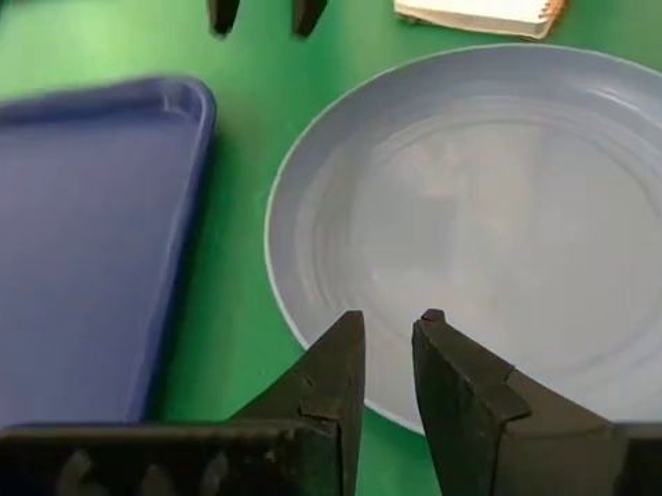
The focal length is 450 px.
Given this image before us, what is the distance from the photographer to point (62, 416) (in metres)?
0.238

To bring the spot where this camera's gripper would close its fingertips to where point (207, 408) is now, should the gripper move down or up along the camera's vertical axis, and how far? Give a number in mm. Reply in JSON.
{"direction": "down", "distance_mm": 61}

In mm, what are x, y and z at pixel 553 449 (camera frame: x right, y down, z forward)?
(23, 21, 45)

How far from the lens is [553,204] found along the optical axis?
251mm

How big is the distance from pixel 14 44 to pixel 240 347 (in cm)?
48.3

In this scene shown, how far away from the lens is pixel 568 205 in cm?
24.8

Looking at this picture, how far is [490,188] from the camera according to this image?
0.265 m

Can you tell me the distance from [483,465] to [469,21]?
0.366m

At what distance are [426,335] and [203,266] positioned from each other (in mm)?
212

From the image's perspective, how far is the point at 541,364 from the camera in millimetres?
204

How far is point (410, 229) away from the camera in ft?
0.856

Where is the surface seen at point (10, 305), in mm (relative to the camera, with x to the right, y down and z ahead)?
(-203, 36, 288)

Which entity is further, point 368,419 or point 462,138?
point 462,138

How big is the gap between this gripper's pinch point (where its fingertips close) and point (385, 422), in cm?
11.5

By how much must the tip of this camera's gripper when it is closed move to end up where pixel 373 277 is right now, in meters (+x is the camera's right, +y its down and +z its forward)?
(0.009, -0.004, 0.139)

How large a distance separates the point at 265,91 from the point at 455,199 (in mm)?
186

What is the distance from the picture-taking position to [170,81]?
1.174ft

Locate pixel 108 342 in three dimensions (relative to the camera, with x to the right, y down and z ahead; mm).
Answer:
(-127, 54, 259)

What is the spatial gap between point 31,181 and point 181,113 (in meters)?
0.128

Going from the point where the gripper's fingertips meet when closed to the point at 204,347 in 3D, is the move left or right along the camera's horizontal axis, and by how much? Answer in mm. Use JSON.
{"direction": "left", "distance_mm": 83}

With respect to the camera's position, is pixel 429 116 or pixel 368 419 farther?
pixel 429 116

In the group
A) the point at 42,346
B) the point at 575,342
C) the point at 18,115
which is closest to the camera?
the point at 575,342

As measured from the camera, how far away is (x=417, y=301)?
235mm

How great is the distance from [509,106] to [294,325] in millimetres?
203

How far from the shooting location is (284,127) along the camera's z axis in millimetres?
334

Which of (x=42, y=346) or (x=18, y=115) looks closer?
(x=42, y=346)

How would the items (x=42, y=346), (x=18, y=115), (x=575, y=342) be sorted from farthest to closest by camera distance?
(x=18, y=115) → (x=42, y=346) → (x=575, y=342)
